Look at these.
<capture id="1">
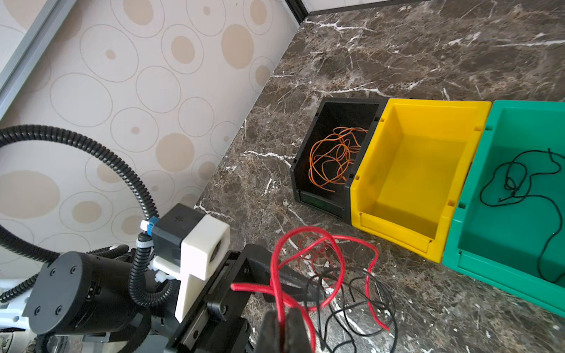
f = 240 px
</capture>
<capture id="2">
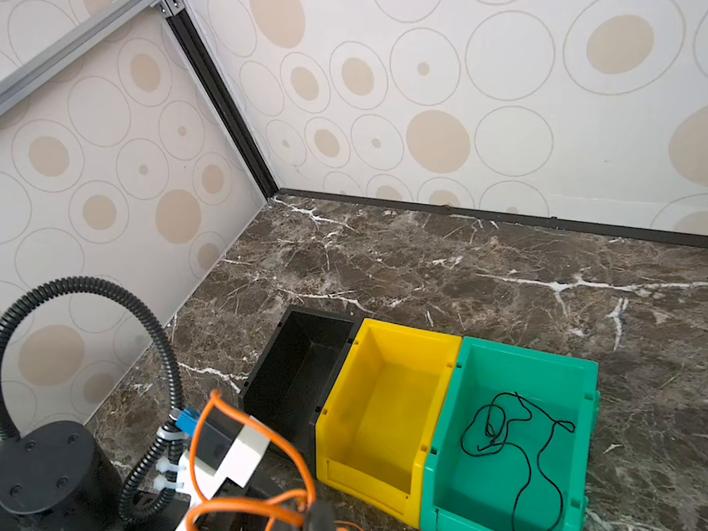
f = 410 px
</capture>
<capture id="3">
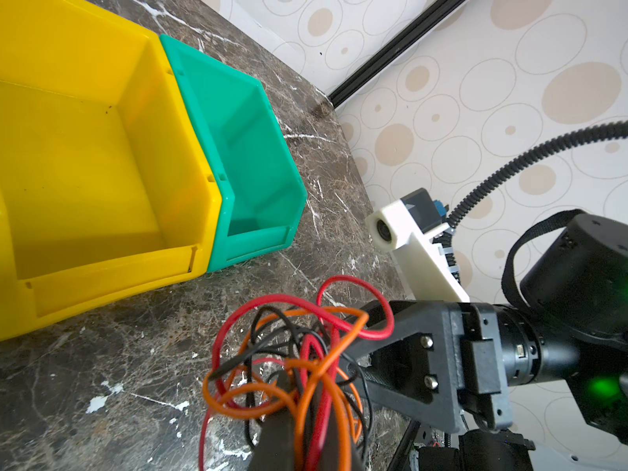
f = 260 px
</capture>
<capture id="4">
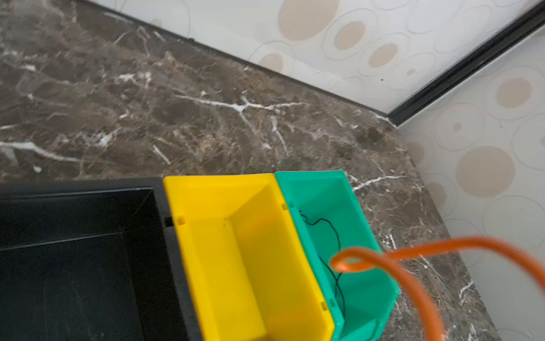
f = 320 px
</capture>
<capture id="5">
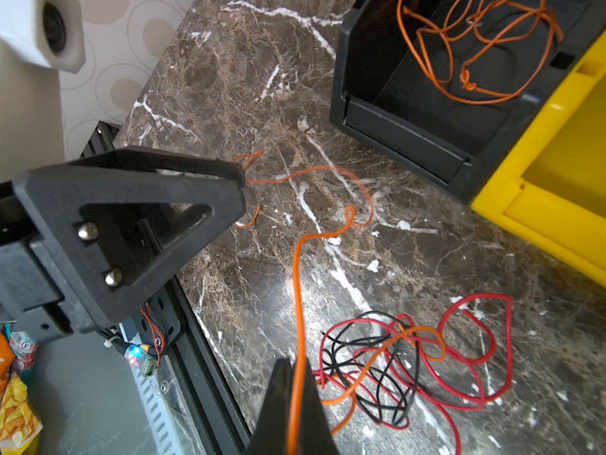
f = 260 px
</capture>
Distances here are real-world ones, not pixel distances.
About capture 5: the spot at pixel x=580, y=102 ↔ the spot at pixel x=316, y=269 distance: 18.4cm.
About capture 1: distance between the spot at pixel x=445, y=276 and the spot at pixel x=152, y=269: 33.4cm.
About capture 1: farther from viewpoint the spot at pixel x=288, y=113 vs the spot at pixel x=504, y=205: The spot at pixel x=288, y=113.
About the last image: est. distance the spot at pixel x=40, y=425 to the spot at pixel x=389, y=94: 63.2cm.
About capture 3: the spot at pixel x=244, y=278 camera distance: 28.5cm.
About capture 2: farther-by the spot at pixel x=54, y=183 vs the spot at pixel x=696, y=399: 19.4cm.
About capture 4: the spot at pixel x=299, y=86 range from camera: 61.1cm.
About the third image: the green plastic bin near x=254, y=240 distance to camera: 25.7cm.
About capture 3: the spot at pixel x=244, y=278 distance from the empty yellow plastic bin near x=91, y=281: 15.0cm.
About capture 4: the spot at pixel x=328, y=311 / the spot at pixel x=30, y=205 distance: 23.6cm.
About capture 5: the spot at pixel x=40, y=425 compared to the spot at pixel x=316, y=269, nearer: The spot at pixel x=316, y=269.
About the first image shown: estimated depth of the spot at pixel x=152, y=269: 20.2cm.
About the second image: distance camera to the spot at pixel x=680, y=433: 41.6cm.
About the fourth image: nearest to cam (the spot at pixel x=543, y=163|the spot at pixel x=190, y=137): The spot at pixel x=190, y=137.
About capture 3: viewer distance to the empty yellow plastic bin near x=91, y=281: 14.6cm.
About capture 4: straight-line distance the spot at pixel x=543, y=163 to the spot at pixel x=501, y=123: 10.6cm.
